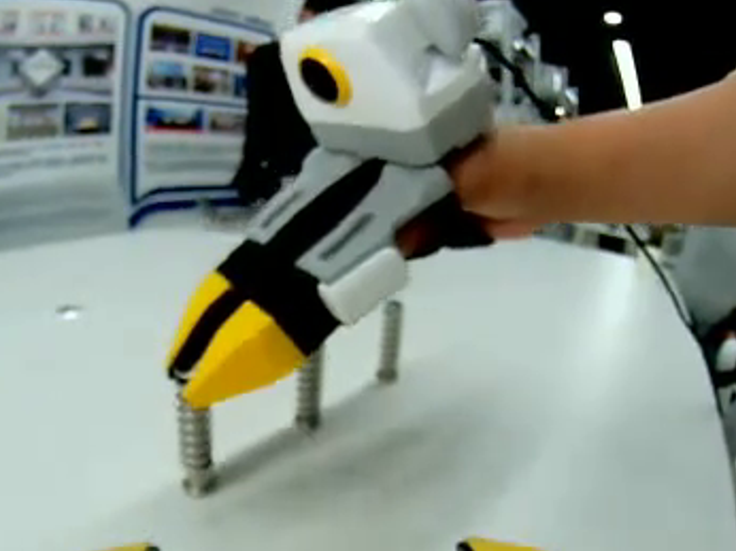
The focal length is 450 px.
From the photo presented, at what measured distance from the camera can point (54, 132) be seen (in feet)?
5.44

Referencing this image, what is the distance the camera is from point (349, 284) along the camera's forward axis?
0.16 m

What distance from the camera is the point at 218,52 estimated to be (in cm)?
228.2

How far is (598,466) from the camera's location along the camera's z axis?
23.0 cm

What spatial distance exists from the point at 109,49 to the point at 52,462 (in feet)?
7.54

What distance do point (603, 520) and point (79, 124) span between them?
7.612ft

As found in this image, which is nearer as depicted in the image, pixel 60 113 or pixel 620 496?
pixel 620 496

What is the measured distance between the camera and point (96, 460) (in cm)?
18.9

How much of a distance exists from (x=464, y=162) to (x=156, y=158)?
2329mm

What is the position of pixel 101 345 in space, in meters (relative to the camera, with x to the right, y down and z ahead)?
(-0.224, 0.055, 0.330)

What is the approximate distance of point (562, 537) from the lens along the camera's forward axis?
172mm

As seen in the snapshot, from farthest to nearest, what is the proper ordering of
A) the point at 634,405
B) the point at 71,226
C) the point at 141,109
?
the point at 141,109 → the point at 71,226 → the point at 634,405

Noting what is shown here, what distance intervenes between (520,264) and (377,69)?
84.1cm

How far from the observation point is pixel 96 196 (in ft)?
3.16

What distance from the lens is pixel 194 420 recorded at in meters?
0.17

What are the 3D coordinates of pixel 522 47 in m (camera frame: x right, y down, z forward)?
(0.946, -1.361, 2.338)

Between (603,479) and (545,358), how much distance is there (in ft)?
0.63

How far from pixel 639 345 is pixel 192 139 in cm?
236.6

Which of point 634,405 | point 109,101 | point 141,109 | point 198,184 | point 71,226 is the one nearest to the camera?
point 634,405

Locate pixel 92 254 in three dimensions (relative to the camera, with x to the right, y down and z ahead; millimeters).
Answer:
(-503, -53, 723)

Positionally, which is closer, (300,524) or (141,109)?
(300,524)

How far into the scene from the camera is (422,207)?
0.17 m

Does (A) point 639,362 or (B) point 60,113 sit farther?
(B) point 60,113
